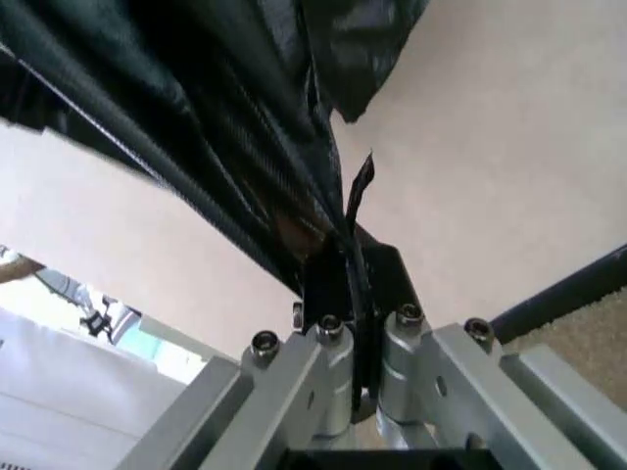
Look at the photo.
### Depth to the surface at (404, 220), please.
15in.

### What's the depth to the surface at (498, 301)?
18in.

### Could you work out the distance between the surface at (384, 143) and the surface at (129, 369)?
40in.

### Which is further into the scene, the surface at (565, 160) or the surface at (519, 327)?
The surface at (519, 327).

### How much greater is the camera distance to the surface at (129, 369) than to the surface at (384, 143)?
27in.

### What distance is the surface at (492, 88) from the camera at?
11in.

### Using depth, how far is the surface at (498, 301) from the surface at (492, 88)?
10in.

